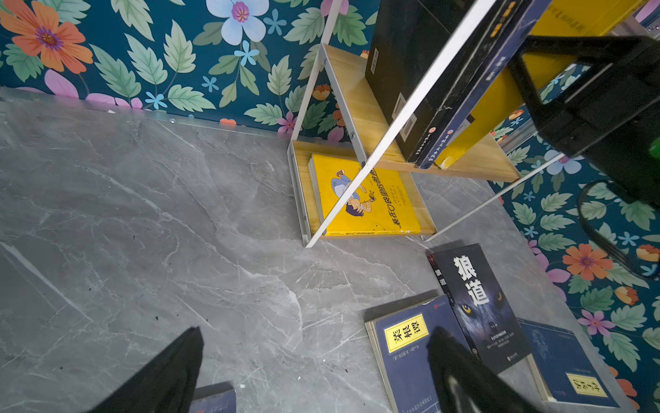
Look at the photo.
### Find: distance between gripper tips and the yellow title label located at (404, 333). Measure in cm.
32.9

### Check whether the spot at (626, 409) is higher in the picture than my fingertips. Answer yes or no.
No.

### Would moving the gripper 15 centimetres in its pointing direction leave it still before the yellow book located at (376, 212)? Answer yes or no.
Yes.

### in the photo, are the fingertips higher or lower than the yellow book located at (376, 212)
Lower.

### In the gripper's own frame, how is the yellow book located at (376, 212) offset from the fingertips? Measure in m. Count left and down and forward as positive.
(-0.116, 0.108, 0.314)

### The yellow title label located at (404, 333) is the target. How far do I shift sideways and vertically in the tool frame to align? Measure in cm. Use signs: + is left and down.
(-14.1, 23.7)

